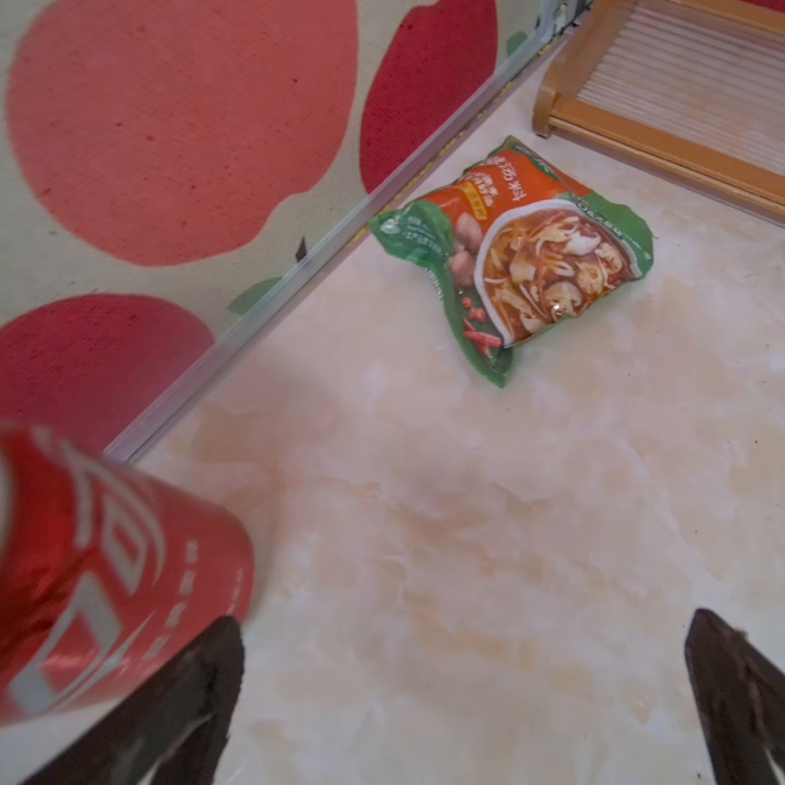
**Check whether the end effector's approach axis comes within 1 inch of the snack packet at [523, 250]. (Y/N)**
N

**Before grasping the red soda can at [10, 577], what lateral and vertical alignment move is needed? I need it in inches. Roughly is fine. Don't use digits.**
left: three inches; up: one inch

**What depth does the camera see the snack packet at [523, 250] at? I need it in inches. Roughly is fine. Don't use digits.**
nine inches

